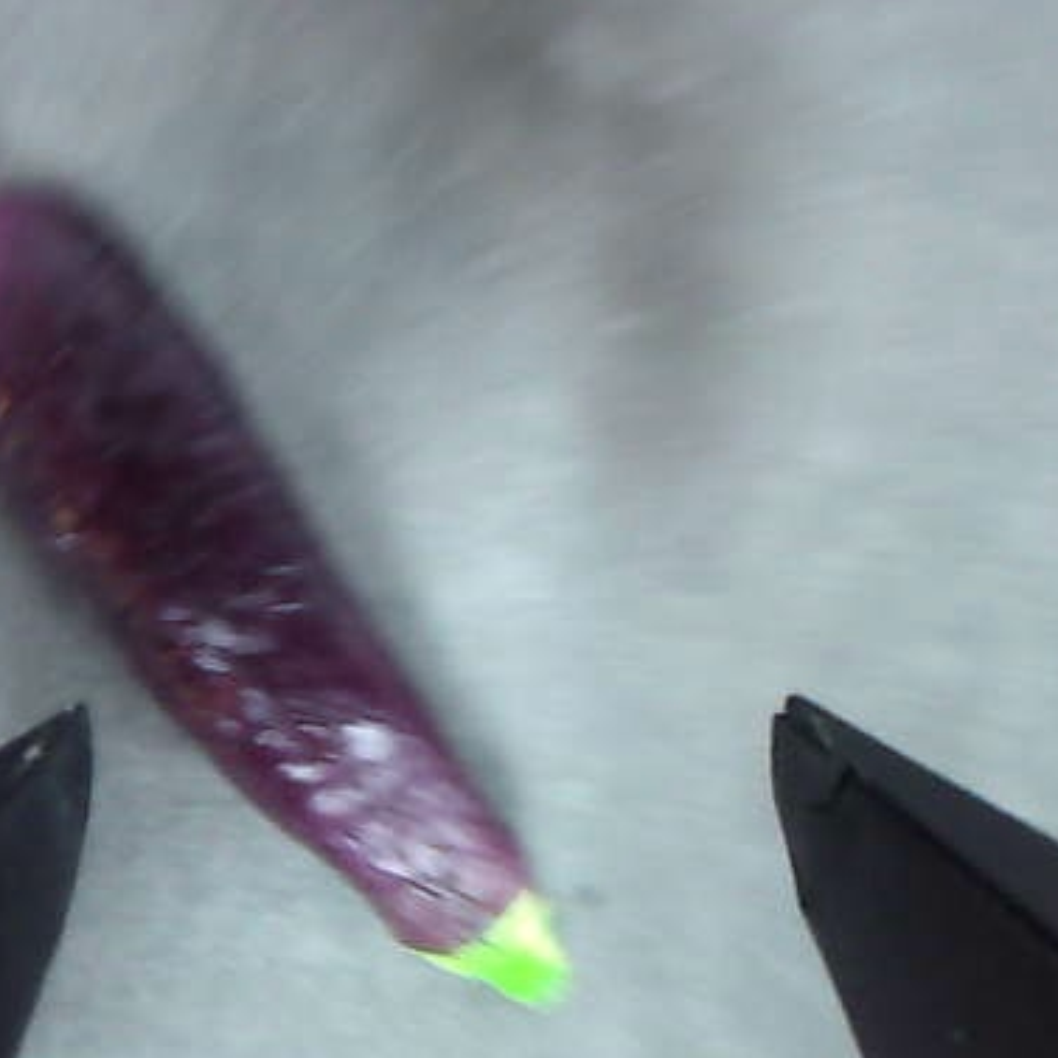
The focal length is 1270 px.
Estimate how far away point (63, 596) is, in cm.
22.9
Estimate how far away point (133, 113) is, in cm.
23.7
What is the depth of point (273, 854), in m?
0.237
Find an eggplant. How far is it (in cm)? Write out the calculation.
Position in the image: (108, 422)
Endpoints: (146, 683), (325, 553)
Size in the image = sqrt((325 - 146)**2 + (683 - 553)**2) = 221 px
Actual size ~ 3.9 cm
Distance = focal length * actual size / size in the image = 1270 * 3.9 / 221 = 22.4 cm
